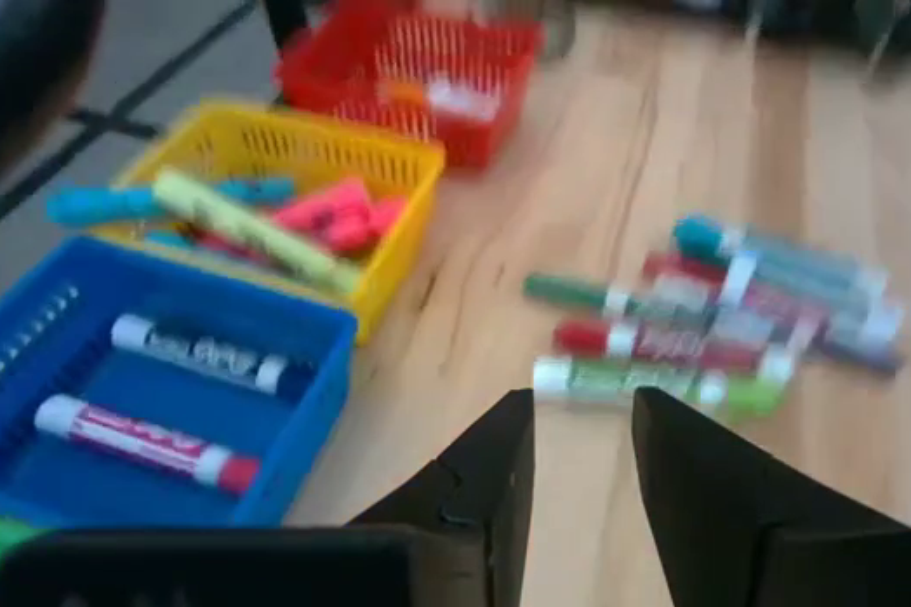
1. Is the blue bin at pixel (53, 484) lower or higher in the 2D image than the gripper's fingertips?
Lower.
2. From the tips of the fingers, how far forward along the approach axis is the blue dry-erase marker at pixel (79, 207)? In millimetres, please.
Around 162 mm.
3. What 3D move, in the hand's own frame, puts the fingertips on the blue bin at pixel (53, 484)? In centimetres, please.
22.7 cm left / 10.0 cm down / 11.2 cm forward.
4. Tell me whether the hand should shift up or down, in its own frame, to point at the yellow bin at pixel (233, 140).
Up.
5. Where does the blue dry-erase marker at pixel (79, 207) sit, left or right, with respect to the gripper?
Left.
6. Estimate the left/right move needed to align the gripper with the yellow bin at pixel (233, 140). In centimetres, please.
19.4 cm left.
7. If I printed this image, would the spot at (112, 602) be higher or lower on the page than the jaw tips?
Lower.
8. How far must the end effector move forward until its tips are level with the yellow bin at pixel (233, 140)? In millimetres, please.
Around 257 mm.
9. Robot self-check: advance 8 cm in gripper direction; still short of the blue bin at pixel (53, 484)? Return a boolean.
True
